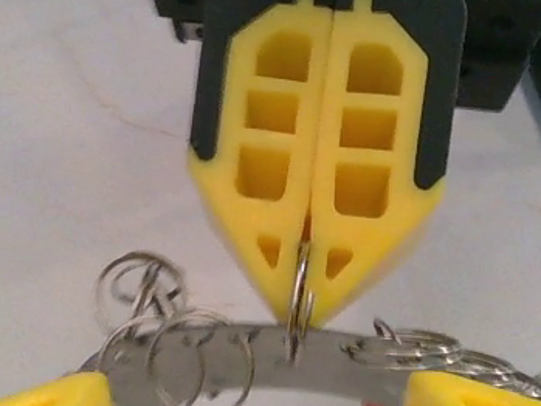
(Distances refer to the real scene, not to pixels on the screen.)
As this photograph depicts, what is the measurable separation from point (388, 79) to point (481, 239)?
0.236 m

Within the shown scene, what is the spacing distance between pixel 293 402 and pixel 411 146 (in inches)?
8.60

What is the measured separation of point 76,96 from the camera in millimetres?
454

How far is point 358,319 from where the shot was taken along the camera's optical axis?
0.323 m

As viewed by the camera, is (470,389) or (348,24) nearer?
(470,389)

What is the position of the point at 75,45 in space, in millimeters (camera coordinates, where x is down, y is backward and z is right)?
(-129, -488, -160)

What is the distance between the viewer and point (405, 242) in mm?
120

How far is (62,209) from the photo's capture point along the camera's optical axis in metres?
0.397

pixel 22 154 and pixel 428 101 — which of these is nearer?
pixel 428 101

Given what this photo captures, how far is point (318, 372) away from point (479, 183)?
261 millimetres

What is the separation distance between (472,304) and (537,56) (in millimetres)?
173

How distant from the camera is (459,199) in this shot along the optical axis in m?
0.351

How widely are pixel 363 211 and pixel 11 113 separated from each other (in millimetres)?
402

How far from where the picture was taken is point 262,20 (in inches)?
4.79

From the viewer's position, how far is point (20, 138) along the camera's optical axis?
1.444ft

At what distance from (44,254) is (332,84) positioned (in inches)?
12.15

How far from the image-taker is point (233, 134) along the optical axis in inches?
4.73

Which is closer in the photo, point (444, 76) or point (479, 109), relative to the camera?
point (444, 76)

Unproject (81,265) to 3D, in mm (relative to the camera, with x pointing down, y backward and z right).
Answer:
(38, -371, -116)

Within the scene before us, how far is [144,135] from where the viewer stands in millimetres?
421

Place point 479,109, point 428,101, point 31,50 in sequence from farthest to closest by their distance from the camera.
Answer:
1. point 31,50
2. point 479,109
3. point 428,101

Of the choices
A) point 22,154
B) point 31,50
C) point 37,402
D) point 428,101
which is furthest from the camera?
point 31,50

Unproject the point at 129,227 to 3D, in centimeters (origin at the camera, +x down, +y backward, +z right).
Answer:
(1.5, -38.1, -8.8)
